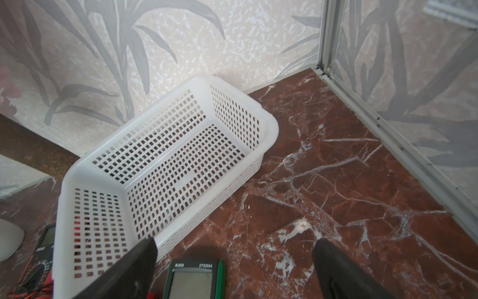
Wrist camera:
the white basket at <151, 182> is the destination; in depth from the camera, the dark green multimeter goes farther
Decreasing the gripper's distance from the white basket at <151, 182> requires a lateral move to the left.
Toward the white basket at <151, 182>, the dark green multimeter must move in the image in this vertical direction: up.
